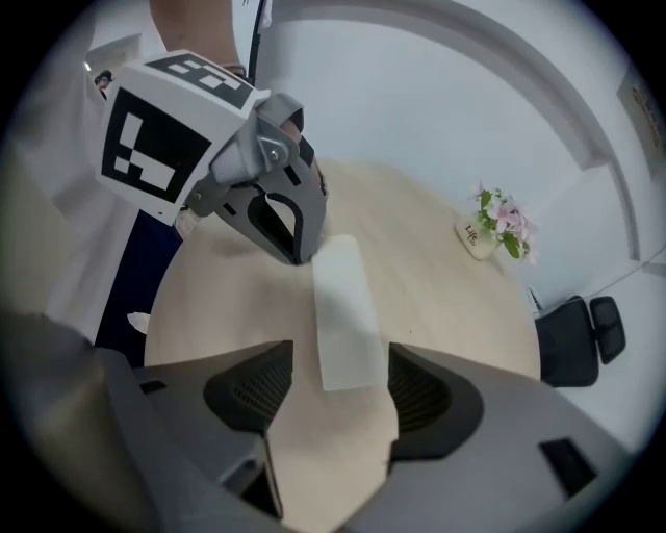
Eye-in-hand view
The surface at (289, 366) is at a depth of 93 mm.
Comparing how far the surface at (373, 184) and the surface at (444, 290) are from the camera, the nearer is the surface at (444, 290).
In this image, the depth of the surface at (307, 384) is roughly 128 mm.
In camera coordinates, the surface at (230, 337) has a depth of 130 mm.
For the surface at (275, 344) versus the surface at (408, 207), the deeper object is the surface at (408, 207).
